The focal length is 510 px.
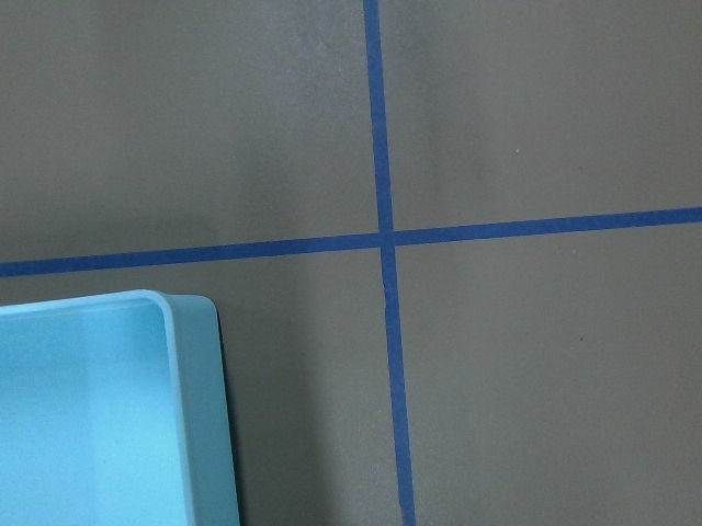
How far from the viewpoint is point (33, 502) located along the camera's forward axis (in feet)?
1.162

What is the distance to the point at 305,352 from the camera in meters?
0.355

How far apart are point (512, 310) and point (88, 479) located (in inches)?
12.57

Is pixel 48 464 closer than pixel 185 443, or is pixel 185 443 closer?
pixel 185 443

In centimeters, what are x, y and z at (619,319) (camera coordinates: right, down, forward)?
(18.5, 4.0, 35.0)

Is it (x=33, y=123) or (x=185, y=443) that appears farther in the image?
(x=33, y=123)

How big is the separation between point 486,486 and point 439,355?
9.6cm

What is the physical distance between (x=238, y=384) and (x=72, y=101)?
23.2 centimetres

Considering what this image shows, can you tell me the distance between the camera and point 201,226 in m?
0.356

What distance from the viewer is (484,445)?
35.2cm

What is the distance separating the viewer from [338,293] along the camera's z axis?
35.4cm

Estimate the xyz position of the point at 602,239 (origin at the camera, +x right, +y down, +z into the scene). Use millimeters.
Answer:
(174, -15, 350)

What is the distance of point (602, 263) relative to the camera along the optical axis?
0.350 meters

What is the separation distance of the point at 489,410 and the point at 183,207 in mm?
257

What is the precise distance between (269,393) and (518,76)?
28.2cm

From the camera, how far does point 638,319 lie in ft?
1.147

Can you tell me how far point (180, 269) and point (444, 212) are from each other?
0.190 meters

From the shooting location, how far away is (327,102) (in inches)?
13.93

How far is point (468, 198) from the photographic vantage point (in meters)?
0.352

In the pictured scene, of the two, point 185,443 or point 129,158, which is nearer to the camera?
point 185,443

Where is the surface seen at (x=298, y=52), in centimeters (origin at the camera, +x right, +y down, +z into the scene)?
(-3.7, -14.7, 35.4)
